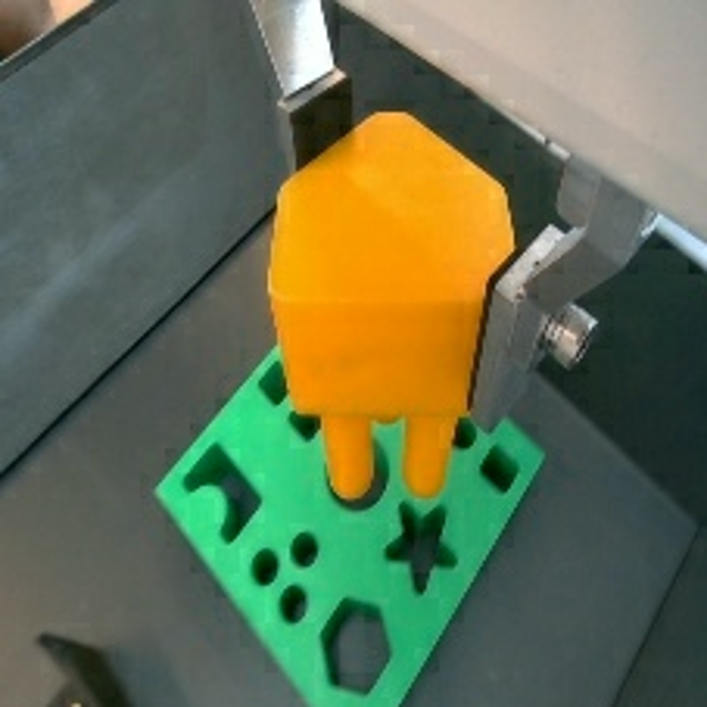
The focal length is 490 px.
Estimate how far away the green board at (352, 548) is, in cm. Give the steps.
Physical size ≈ 23.9 cm
Edge pixels: (186, 451), (455, 609)
Size in the image = √((455 - 186)² + (609 - 451)²) = 312 px
Distance = focal length · physical size / size in the image = 490 · 23.9 / 312 = 37.5 cm
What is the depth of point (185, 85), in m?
0.51
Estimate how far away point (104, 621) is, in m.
0.41
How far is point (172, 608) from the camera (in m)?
0.41
